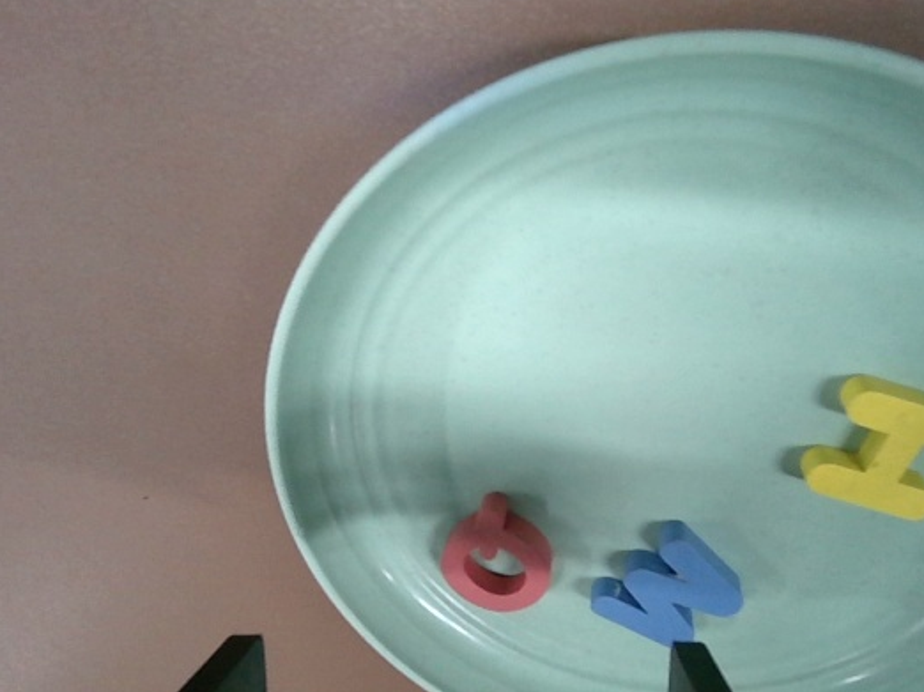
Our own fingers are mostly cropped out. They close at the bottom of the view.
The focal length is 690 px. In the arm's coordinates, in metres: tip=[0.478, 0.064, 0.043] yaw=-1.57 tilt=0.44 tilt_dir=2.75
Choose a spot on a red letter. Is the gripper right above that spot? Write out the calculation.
Red letter: at (501, 554)
Going straight down, the gripper lands at: (504, 552)
Error right in the image ≈ -0.001 m
Error up in the image ≈ -0.001 m
Image right, in the arm's axes = (cos(yaw), sin(yaw)) = (cos(-1.57), sin(-1.57)) = (0.001, -1.000)
Image up, in the arm's axes = (-sin(yaw), cos(yaw)) = (1.000, 0.001)
Move = error right · image right + error up · image up = -0.001 · (0.001, -1.000) + (-0.001) · (1.000, 0.001) = (-0.001, 0.001) m
Target = tip + move = (0.478, 0.064) + (-0.001, 0.001) = (0.477, 0.065) m
Distance to move = √((-0.001)² + 0.001²) = 0.001 m
Lined up (within 0.02 m)? 0.001 < 0.02, so yes
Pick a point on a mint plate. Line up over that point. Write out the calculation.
Mint plate: at (648, 250)
Going straight down, the gripper lands at: (504, 552)
Error right in the image ≈ 0.035 m
Error up in the image ≈ 0.092 m
Image right, in the arm's axes = (cos(yaw), sin(yaw)) = (cos(-1.57), sin(-1.57)) = (0.001, -1.000)
Image up, in the arm's axes = (-sin(yaw), cos(yaw)) = (1.000, 0.001)
Move = error right · image right + error up · image up = 0.035 · (0.001, -1.000) + 0.092 · (1.000, 0.001) = (0.092, -0.035) m
Target = tip + move = (0.478, 0.064) + (0.092, -0.035) = (0.570, 0.029) m
Distance to move = √(0.092² + (-0.035)²) = 0.098 m
Lined up to begin with (within 0.02 m)? 0.098 ≥ 0.02, so no
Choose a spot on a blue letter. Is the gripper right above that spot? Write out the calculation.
Blue letter: at (669, 584)
Going straight down, the gripper lands at: (504, 552)
Error right in the image ≈ 0.048 m
Error up in the image ≈ 0.000 m
Image right, in the arm's axes = (cos(yaw), sin(yaw)) = (cos(-1.57), sin(-1.57)) = (0.001, -1.000)
Image up, in the arm's axes = (-sin(yaw), cos(yaw)) = (1.000, 0.001)
Move = error right · image right + error up · image up = 0.048 · (0.001, -1.000) + 0.000 · (1.000, 0.001) = (0.000, -0.048) m
Target = tip + move = (0.478, 0.064) + (0.000, -0.048) = (0.478, 0.016) m
Distance to move = √(0.000² + (-0.048)²) = 0.048 m
Lined up (within 0.02 m)? 0.048 ≥ 0.02, so no
